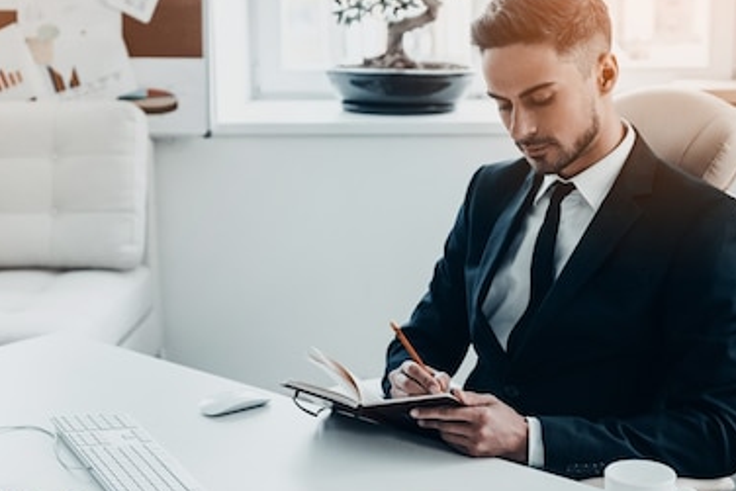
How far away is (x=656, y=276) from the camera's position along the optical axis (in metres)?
2.00

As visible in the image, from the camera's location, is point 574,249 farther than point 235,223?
No

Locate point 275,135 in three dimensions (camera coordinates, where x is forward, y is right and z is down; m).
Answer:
(3.72, -0.24, -0.28)

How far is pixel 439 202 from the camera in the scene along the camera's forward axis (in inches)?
146

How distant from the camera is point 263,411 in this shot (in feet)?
6.55

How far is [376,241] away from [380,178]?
0.54 ft

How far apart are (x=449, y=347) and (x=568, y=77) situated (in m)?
0.53

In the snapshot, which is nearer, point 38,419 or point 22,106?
point 38,419

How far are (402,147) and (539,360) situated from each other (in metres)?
1.65

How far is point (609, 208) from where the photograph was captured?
6.72 feet

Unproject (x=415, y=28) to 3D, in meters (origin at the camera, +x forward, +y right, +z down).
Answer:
(3.78, 0.12, -0.57)

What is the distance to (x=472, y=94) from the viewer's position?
13.3 ft

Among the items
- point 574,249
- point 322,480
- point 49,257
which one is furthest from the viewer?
point 49,257

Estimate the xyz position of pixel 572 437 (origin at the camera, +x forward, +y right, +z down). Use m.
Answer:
(1.89, 0.27, 0.25)

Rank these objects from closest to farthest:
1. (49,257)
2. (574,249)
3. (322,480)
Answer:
(322,480) → (574,249) → (49,257)

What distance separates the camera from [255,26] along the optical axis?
404 cm

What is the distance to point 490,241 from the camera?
2252mm

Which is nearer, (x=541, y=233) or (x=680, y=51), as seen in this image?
(x=541, y=233)

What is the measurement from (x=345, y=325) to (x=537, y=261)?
5.61 feet

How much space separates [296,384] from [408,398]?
19 centimetres

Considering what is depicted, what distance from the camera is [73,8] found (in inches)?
146

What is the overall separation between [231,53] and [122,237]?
653 millimetres

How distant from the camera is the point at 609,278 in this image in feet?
6.68
